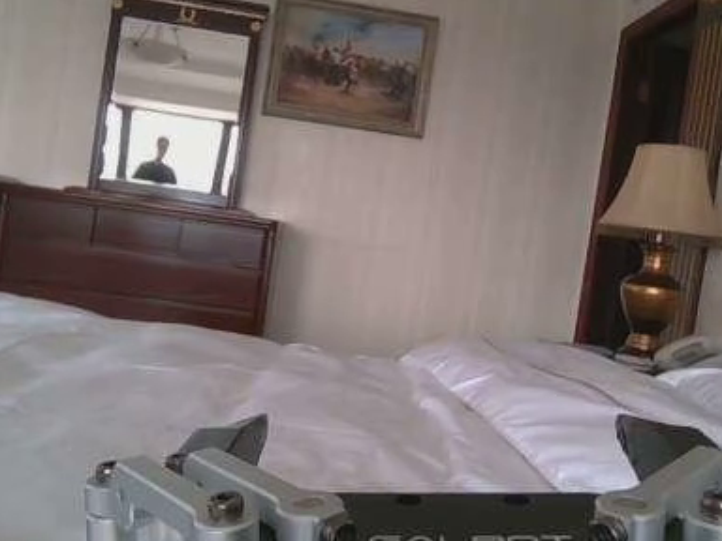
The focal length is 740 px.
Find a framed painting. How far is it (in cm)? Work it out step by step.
Pixel: (352, 66)
Endpoints: (271, 52), (429, 76)
Apparent size = sqrt((429 - 271)^2 + (76 - 52)^2) = 160 px
Actual size ≈ 78.5 cm
Distance from the camera = focal length * actual size / apparent size = 740 * 78.5 / 160 = 363.1 cm
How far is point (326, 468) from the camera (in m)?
0.820
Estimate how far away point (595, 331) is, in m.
3.711
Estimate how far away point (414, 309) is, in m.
3.743
